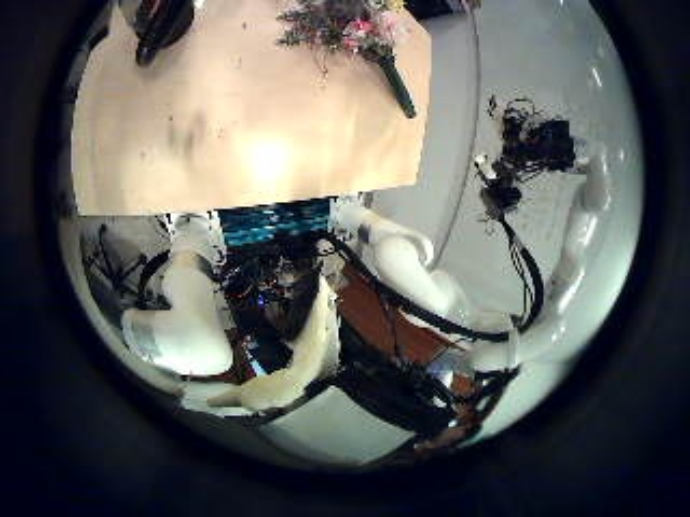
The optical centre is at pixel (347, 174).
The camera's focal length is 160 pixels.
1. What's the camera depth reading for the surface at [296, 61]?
Approximately 0.313 m
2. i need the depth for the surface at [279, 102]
Approximately 0.319 m
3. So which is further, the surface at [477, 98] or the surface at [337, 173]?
The surface at [477, 98]
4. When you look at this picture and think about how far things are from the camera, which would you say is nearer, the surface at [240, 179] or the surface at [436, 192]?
The surface at [240, 179]
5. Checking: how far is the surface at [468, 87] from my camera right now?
Approximately 0.851 m
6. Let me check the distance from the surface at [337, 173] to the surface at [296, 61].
Approximately 0.307 m
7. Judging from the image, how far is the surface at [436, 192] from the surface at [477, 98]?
Approximately 0.716 m
